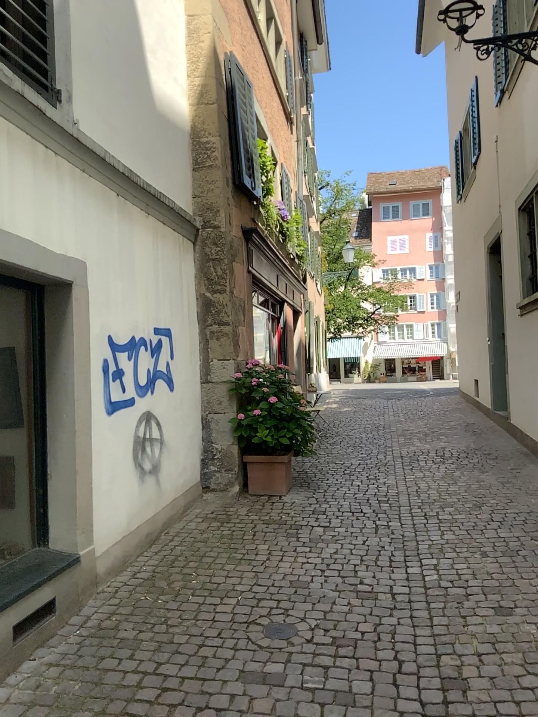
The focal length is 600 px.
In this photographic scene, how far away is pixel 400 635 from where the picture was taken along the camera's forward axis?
308 cm

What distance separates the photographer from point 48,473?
3.57 m

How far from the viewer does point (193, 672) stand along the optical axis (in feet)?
9.10

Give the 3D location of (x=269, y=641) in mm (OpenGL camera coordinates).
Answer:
(-6, -1453, -3041)

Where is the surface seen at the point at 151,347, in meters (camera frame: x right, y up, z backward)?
(-0.93, 0.07, -4.69)

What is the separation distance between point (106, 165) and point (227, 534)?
113 inches

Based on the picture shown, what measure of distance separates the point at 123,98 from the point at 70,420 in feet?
8.25

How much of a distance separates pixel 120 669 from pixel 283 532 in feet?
6.90

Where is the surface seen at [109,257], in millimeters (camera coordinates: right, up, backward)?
(-1085, 667, -4027)

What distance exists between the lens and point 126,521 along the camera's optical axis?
4117 millimetres

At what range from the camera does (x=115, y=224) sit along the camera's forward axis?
4.14 meters

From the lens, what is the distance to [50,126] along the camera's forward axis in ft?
10.9

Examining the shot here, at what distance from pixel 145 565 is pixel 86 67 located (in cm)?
332

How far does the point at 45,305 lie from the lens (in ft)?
11.7

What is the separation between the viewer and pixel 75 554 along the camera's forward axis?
137 inches

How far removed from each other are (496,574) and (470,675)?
1.18 m

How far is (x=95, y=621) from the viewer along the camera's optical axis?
10.8ft

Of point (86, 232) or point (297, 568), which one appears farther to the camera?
point (297, 568)

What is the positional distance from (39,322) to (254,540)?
2271mm
